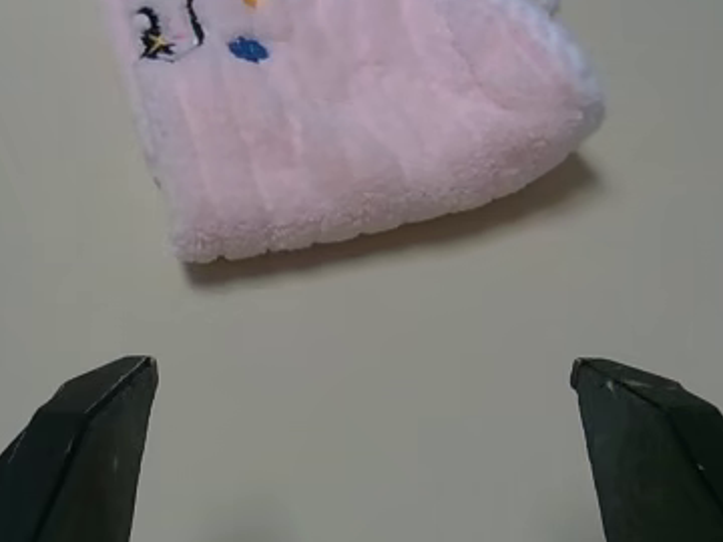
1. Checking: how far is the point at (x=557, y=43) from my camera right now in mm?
approx. 234 mm
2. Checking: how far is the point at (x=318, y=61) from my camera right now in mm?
approx. 238 mm
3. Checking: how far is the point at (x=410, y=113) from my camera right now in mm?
approx. 230 mm
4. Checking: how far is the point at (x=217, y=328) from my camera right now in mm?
approx. 191 mm
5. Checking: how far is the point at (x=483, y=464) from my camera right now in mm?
approx. 179 mm
